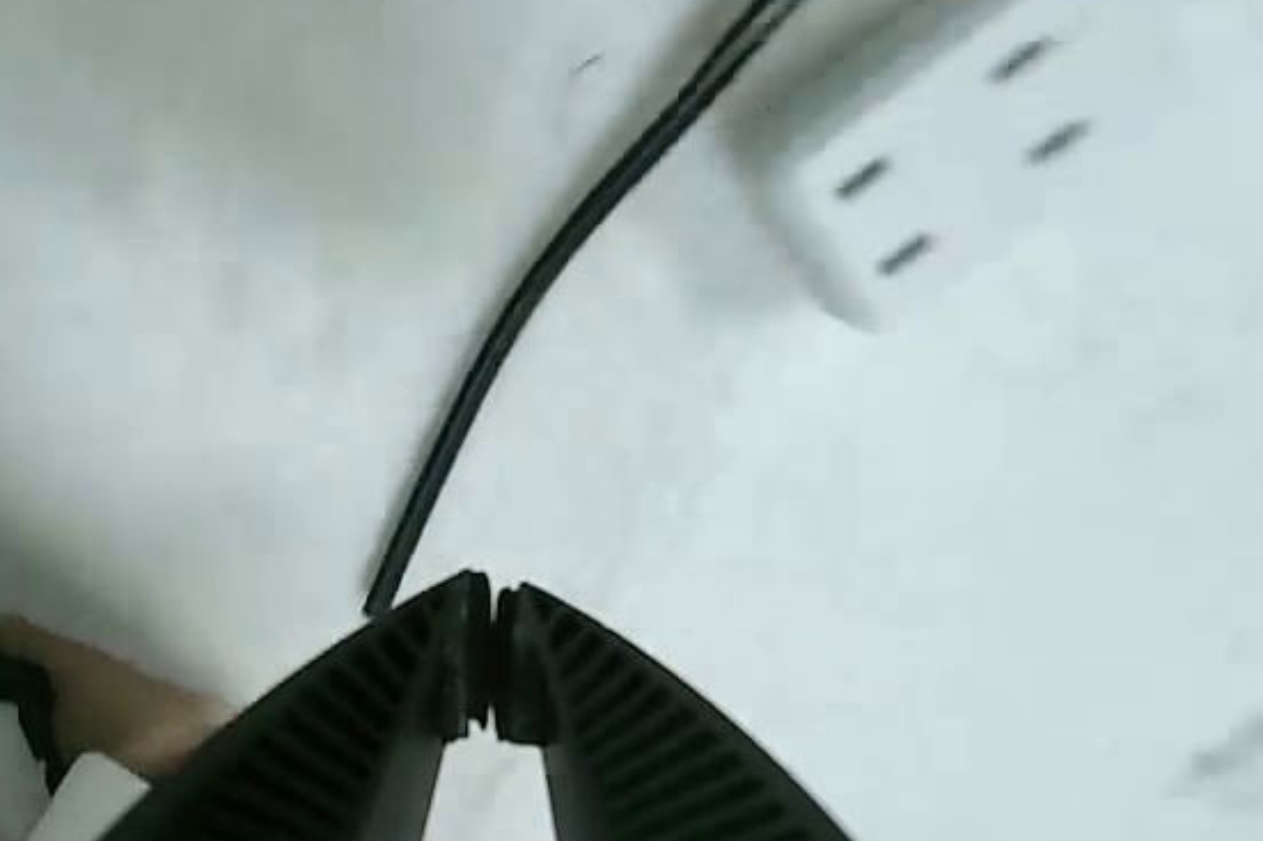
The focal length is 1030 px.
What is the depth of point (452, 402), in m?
0.17
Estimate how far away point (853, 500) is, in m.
0.18
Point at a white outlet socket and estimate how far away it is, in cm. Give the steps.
Position in the image: (911, 161)
Opposite edges: (915, 12), (1050, 195)
Size in pixels = sqrt((1050 - 915)**2 + (195 - 12)**2) = 227 px
Physical size ~ 3.0 cm
Depth = focal length * physical size / size in pixels = 1030 * 3.0 / 227 = 13.6 cm
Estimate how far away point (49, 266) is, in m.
0.17
